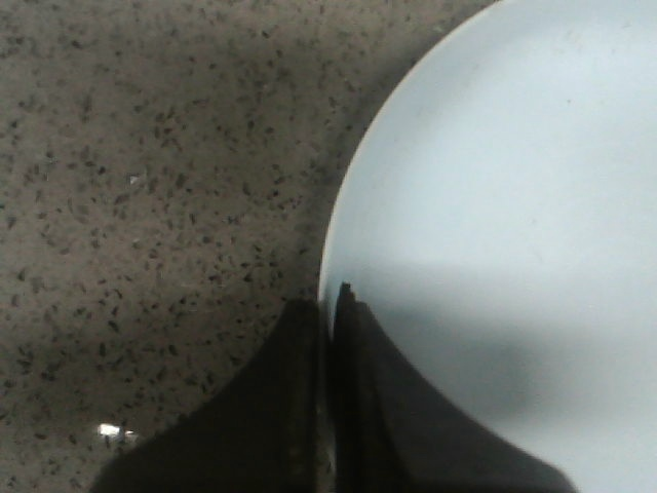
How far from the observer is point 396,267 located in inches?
5.50

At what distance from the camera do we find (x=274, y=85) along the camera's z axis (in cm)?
14.0

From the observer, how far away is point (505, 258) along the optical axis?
14.4cm

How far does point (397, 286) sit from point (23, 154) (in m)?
0.104

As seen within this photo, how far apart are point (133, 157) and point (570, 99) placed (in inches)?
4.91

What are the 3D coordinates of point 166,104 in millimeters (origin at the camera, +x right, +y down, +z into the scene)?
(-44, -32, 136)

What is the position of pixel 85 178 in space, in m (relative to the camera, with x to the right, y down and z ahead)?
(-0.064, -0.012, 0.132)

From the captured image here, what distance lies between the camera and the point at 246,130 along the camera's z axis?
0.452ft

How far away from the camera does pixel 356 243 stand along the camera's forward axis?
138 mm

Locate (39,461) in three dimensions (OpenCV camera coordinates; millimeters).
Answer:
(-71, 58, 124)

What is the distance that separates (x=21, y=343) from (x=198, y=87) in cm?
7.9

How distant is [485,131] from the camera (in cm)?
14.5

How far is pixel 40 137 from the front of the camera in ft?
0.433

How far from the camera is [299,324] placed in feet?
0.355

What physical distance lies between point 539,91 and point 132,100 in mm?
114

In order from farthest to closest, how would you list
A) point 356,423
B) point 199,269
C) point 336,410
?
point 199,269, point 336,410, point 356,423

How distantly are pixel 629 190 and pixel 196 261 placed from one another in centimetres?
12.6

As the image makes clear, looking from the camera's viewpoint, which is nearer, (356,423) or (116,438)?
(356,423)

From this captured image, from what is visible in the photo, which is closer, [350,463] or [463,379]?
[350,463]

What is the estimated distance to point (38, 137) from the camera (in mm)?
132

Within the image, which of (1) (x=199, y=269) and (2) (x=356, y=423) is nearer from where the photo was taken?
(2) (x=356, y=423)

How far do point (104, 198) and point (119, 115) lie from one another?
0.023 m

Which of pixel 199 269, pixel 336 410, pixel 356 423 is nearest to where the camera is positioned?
pixel 356 423
